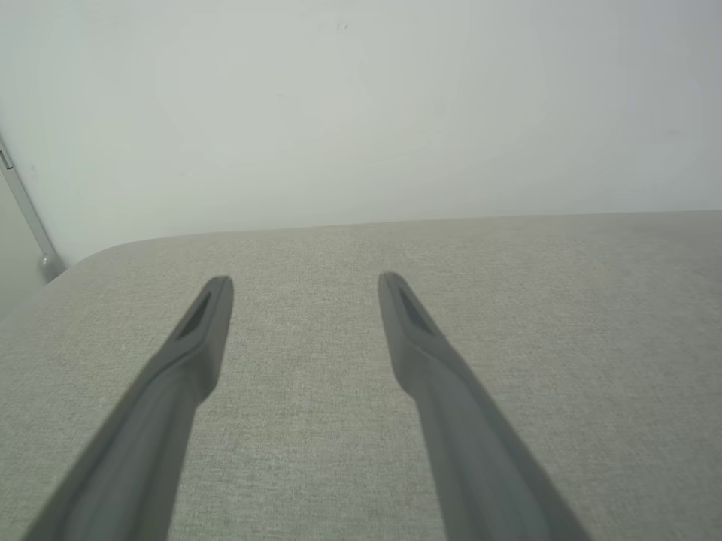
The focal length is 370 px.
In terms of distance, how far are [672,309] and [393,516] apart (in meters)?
0.284

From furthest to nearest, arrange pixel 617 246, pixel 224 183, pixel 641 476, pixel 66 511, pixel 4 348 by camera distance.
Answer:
1. pixel 224 183
2. pixel 617 246
3. pixel 4 348
4. pixel 641 476
5. pixel 66 511

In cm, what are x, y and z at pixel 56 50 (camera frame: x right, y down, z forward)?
(-52.7, -38.3, 55.7)

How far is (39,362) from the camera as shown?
0.946 ft

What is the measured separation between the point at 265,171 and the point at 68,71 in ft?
1.271

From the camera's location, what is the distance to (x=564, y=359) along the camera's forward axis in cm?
27.5

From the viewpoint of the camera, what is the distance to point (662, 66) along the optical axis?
0.588m

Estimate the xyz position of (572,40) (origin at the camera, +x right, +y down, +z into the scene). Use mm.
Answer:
(325, -353, 570)

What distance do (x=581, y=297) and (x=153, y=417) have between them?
353 mm

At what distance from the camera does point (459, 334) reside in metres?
0.299

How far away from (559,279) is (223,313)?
1.133 feet

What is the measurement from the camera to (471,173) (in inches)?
26.44

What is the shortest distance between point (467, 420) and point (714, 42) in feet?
2.693

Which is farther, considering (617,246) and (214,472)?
(617,246)

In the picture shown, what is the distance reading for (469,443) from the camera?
2.50 inches

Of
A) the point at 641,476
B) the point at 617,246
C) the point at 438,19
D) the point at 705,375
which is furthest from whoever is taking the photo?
the point at 438,19

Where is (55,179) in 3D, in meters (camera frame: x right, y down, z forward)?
(-0.628, -0.188, 0.680)

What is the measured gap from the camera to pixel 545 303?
0.330 meters

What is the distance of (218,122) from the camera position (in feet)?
2.048

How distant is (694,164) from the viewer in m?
0.669

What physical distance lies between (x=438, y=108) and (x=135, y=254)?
20.55 inches

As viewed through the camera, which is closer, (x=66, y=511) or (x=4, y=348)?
(x=66, y=511)

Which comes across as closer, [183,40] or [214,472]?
[214,472]
